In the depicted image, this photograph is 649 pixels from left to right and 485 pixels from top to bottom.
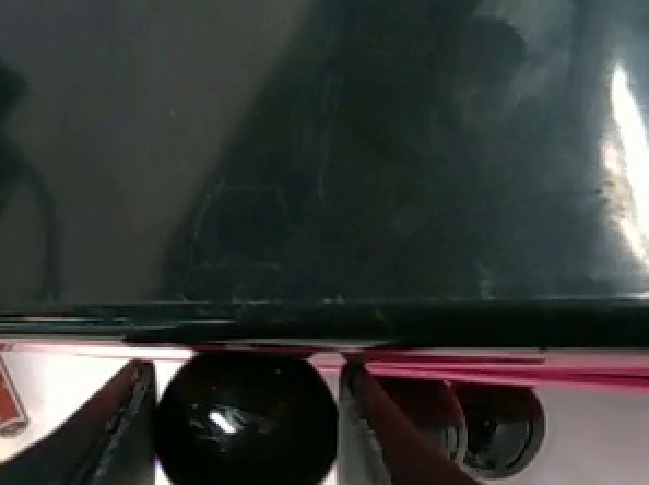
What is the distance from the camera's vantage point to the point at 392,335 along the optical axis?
0.100m

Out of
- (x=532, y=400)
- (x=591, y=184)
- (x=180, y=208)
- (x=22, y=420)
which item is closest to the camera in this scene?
(x=591, y=184)

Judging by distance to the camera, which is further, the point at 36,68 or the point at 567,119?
the point at 36,68

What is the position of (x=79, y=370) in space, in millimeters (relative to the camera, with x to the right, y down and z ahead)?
(-107, 56, 369)

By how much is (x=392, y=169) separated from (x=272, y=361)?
49mm

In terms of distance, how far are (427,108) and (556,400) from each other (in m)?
0.188

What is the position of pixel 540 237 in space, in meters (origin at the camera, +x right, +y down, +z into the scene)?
(0.023, 0.000, 0.092)

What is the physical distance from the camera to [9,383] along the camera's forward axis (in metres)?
0.389

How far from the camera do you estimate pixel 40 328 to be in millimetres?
127

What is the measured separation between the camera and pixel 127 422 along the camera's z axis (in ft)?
0.376

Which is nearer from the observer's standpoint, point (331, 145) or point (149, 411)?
point (331, 145)

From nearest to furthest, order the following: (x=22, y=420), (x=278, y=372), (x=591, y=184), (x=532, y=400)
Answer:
(x=591, y=184)
(x=278, y=372)
(x=532, y=400)
(x=22, y=420)

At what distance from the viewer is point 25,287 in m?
0.127

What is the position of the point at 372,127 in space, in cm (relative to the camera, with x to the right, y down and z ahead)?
(0.6, -1.3, 10.3)

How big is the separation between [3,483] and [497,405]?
181 mm

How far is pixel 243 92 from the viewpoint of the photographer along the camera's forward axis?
11.2 centimetres

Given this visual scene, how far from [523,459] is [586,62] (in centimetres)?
18.1

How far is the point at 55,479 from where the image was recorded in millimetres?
91

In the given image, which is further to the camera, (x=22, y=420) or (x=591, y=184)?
(x=22, y=420)

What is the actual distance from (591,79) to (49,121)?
80mm

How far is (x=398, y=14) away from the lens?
103 millimetres

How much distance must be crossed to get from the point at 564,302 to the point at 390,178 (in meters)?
0.025

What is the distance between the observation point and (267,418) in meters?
0.133
